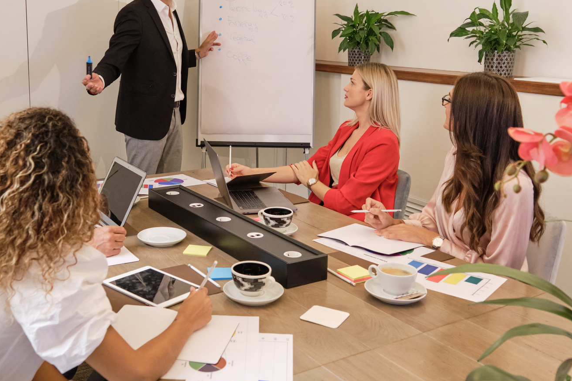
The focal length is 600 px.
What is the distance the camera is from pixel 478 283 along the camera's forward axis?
163 cm

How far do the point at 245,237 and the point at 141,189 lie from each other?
27.2 inches

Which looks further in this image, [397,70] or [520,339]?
[397,70]

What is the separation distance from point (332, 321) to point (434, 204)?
98cm

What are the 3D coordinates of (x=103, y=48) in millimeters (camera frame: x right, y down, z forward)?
(-1189, -927, 3765)

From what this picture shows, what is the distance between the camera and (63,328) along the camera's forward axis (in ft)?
3.54

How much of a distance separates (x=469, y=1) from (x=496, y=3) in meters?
0.25

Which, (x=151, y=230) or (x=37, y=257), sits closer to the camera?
(x=37, y=257)

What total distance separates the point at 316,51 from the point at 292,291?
3.24 meters

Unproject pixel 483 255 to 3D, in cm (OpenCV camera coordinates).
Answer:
(61, 20, 194)

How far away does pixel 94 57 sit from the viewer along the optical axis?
3756 mm

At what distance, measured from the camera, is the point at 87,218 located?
47.1 inches

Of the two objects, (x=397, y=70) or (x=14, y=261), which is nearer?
(x=14, y=261)

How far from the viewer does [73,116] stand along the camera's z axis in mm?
3746

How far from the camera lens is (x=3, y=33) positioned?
134 inches

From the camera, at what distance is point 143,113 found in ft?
11.8

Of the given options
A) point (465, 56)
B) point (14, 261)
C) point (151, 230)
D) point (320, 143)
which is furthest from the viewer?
point (320, 143)

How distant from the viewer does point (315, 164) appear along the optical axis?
119 inches

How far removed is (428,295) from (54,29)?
2.97 meters

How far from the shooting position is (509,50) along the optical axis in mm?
3044

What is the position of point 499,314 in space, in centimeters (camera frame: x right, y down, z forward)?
(49, 28, 147)

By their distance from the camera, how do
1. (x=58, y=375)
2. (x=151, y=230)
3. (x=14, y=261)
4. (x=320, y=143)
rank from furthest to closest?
(x=320, y=143)
(x=151, y=230)
(x=58, y=375)
(x=14, y=261)

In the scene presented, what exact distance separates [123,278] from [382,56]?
9.49 ft
